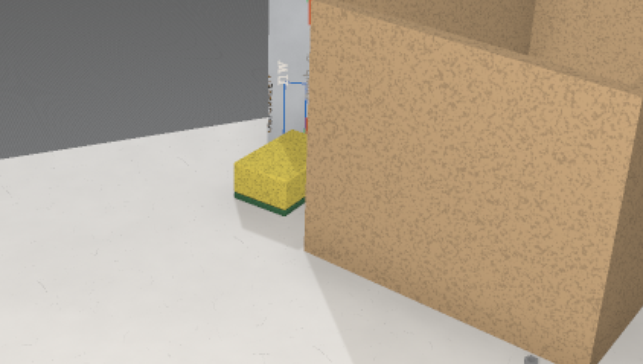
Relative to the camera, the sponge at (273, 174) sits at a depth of 33.6 inches.
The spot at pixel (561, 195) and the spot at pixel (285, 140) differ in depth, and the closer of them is the spot at pixel (561, 195).
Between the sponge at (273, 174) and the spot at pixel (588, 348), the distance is 12.7 inches.
